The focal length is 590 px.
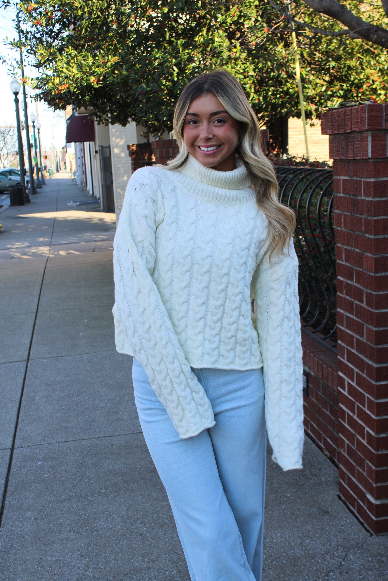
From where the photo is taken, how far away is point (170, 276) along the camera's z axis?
6.06 feet

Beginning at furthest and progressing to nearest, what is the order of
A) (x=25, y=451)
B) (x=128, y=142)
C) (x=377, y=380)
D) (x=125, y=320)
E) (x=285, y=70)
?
1. (x=128, y=142)
2. (x=285, y=70)
3. (x=25, y=451)
4. (x=377, y=380)
5. (x=125, y=320)

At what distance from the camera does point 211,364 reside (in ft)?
6.17

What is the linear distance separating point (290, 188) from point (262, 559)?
10.0 feet

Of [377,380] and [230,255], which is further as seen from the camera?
[377,380]

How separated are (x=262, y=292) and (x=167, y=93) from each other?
5.47 metres

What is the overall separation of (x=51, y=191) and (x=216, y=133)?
3510 centimetres

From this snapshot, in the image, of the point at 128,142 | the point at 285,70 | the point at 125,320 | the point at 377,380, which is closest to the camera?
the point at 125,320

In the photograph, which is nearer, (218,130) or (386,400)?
(218,130)

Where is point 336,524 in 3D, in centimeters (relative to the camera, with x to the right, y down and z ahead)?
(67, 110, 277)

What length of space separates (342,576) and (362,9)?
31.4 feet

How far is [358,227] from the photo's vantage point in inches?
102

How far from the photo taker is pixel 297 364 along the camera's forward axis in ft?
6.62

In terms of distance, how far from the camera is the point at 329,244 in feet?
12.4

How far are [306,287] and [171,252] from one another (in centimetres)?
250

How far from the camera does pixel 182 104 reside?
6.53ft

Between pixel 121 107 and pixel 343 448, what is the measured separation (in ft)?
21.2

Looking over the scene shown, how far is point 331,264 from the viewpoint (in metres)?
3.54

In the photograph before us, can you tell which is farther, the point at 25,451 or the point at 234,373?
the point at 25,451

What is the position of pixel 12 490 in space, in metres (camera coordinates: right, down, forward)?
(-0.98, 1.08, 3.19)

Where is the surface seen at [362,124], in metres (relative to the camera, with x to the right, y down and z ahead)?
(0.70, -0.68, 2.43)

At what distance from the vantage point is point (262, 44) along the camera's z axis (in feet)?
24.2

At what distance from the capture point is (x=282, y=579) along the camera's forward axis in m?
2.43
